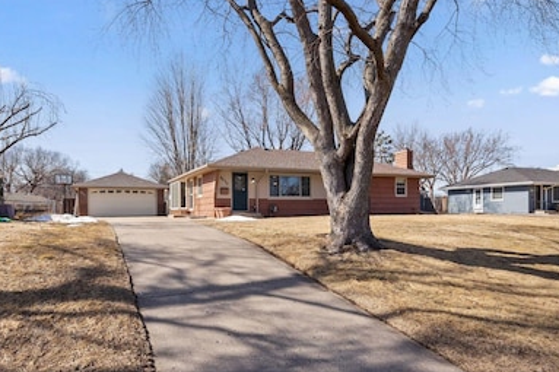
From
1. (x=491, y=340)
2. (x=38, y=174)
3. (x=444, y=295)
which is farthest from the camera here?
(x=38, y=174)

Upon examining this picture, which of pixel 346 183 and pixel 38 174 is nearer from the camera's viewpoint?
pixel 346 183

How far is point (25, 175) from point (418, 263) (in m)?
60.7

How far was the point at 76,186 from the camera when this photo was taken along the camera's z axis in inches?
1077

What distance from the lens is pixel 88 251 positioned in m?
6.85

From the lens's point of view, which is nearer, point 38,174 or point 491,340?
point 491,340

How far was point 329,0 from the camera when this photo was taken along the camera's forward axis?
578 cm

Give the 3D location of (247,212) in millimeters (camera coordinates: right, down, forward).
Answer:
(-1581, 1324, 20176)

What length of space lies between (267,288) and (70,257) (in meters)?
3.08

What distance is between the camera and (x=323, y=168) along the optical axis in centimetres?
796

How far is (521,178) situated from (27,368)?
1296 inches

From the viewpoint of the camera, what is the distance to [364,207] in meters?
7.63

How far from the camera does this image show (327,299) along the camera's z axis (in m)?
5.39

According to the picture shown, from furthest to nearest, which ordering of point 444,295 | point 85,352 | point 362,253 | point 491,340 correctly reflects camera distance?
point 362,253 > point 444,295 > point 491,340 > point 85,352

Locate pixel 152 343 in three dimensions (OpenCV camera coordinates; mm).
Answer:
(-1176, 1462, 3727)

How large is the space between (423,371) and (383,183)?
21.2m

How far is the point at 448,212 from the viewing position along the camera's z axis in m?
35.3

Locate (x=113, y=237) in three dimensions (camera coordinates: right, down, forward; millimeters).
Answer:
(-3793, 1181, 9325)

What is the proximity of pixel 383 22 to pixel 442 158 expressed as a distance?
39.2 metres

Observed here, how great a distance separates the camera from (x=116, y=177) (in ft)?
95.4

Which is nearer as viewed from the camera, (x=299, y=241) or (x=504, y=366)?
(x=504, y=366)

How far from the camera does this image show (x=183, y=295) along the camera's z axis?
16.9ft

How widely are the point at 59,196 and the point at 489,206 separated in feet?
173
